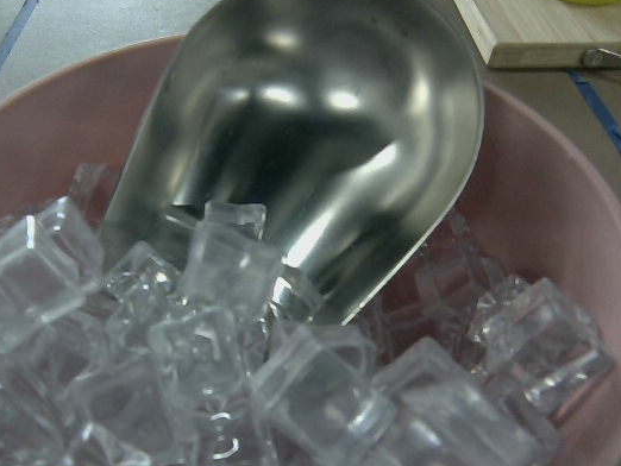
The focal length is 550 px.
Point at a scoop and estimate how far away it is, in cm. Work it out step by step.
Position in the image: (328, 109)
Edges: (153, 95), (463, 184)
Apparent size = √((463 − 153)² + (184 − 95)²) = 323 px
True size ≈ 9.8 cm
Depth = focal length × true size / apparent size = 550 × 9.8 / 323 = 16.7 cm
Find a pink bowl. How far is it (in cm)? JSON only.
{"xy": [543, 212], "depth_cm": 18.3}
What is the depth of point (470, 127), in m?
0.167
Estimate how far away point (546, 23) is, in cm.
38.1
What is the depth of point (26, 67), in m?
0.388
